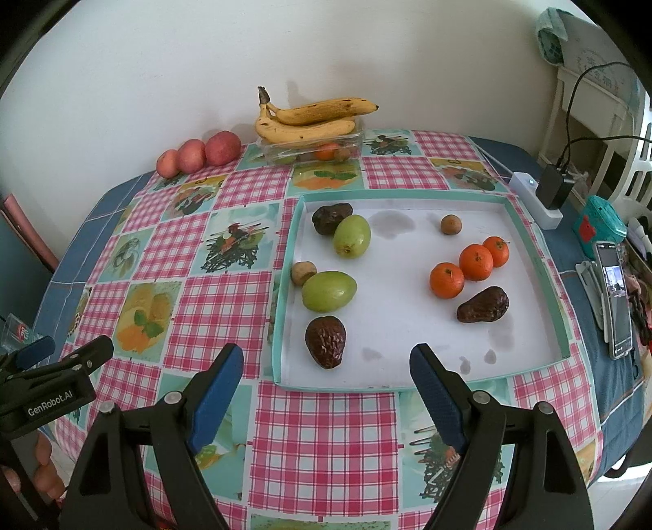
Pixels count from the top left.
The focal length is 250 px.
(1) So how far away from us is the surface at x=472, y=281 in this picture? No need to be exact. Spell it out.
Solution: Two hundred thirty-nine millimetres.
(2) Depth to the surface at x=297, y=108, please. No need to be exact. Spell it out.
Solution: Three hundred fifty-nine millimetres.
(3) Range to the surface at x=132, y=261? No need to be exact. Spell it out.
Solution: Three hundred thirty-five millimetres.
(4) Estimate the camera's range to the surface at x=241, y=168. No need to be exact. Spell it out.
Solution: Four hundred thirty-eight millimetres.
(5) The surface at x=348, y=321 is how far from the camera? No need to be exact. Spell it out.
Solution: Two hundred thirty-five millimetres.
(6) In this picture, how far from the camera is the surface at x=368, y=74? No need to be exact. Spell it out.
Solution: Three hundred seventy-three millimetres.
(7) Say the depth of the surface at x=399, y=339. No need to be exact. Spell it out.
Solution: Two hundred nineteen millimetres.
